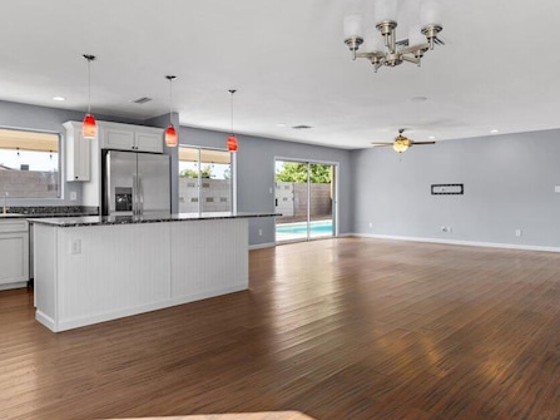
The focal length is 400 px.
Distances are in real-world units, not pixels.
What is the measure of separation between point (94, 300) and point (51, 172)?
359 centimetres

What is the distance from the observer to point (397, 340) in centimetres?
324

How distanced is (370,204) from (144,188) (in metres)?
7.06

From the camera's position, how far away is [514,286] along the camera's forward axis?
5131 millimetres

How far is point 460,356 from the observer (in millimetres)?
2892

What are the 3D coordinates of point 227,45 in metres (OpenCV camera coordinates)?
(-0.49, -1.56, 3.81)

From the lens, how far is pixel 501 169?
9094mm

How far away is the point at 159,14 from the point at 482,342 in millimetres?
3670

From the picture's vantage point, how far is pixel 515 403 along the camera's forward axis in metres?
2.22

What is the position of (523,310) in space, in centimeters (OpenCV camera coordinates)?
(251, 103, 403)

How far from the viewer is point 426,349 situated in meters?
3.04

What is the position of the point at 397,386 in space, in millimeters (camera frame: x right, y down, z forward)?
(732, 1094, 2447)

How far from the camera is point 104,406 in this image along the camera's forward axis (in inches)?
90.0

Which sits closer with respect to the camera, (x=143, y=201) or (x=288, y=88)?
(x=288, y=88)

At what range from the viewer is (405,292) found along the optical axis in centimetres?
485

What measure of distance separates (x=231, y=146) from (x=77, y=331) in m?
2.87

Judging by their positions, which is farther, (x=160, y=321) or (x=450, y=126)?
(x=450, y=126)

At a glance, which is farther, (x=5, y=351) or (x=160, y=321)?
(x=160, y=321)

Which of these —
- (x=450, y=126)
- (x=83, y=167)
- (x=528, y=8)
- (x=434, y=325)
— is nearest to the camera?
(x=528, y=8)

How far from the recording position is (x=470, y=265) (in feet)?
22.3

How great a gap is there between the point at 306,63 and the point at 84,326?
339 cm

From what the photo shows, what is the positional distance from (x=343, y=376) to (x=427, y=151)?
350 inches

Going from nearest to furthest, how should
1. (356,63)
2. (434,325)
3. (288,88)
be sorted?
(434,325) < (356,63) < (288,88)
